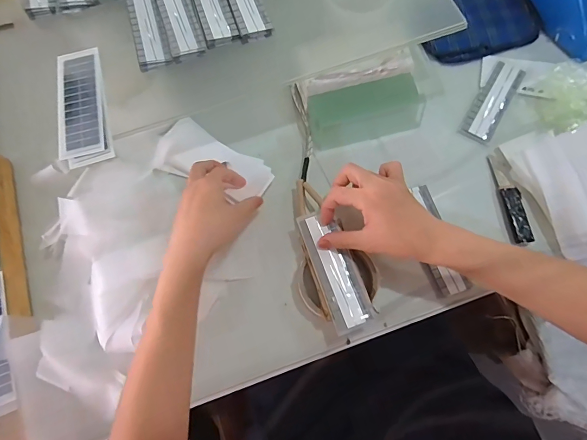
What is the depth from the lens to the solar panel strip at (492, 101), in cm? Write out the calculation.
Edge pixels: (511, 64), (471, 137)
Real span across the line of sight ≈ 11.4 cm
Span in the image = sqrt((511 - 471)^2 + (137 - 64)^2) = 83 px
Focal length ≈ 370 px
Distance from the camera = focal length * real span / span in the image = 370 * 11.4 / 83 = 50.8 cm
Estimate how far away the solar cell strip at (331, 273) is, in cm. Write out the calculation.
Edge pixels: (311, 213), (358, 329)
Real span across the line of sight ≈ 13.9 cm
Span in the image = sqrt((358 - 311)^2 + (329 - 213)^2) = 125 px
Distance from the camera = focal length * real span / span in the image = 370 * 13.9 / 125 = 41.1 cm
